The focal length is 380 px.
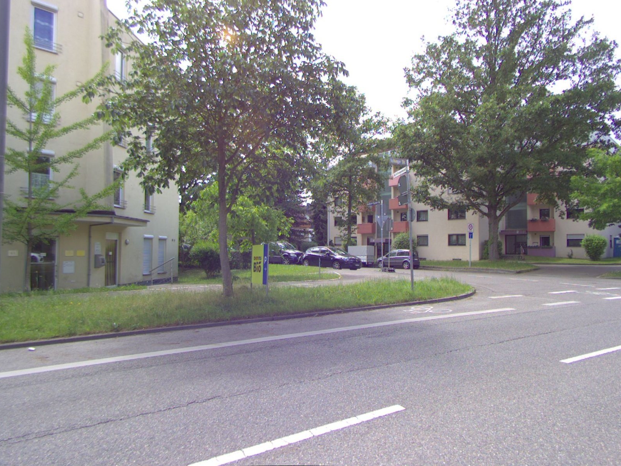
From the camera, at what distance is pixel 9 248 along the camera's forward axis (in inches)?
551

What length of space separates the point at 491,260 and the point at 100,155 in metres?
27.6

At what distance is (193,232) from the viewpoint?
84.7 feet

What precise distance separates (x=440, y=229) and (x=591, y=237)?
42.7ft

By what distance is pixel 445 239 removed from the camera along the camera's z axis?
42.2 meters

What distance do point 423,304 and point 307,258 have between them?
15.4m

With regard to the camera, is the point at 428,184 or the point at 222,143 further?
the point at 428,184

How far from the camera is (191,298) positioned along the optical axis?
8.87 meters

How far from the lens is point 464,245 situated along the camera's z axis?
40.6 m

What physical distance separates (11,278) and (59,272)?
158 cm

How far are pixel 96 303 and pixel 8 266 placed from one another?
9071 millimetres

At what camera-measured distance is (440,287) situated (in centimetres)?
1253

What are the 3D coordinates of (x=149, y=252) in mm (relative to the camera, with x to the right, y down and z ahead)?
(-9010, 1032, 20885)

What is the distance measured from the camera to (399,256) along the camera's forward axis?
30645 mm

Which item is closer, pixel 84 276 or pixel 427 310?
pixel 427 310

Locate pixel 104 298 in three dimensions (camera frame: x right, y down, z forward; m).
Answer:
(-4.65, 1.42, 8.39)

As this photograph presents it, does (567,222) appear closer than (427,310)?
No

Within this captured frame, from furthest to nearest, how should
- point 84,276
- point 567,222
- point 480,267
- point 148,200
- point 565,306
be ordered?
point 567,222 > point 480,267 > point 148,200 > point 84,276 > point 565,306

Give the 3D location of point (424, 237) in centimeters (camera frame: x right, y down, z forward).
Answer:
(1297, 48, 4439)

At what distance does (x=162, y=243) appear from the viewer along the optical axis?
2243 centimetres

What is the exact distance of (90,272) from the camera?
16.0 meters

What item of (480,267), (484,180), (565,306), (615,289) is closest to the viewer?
(565,306)

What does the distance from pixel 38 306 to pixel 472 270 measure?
73.6 feet
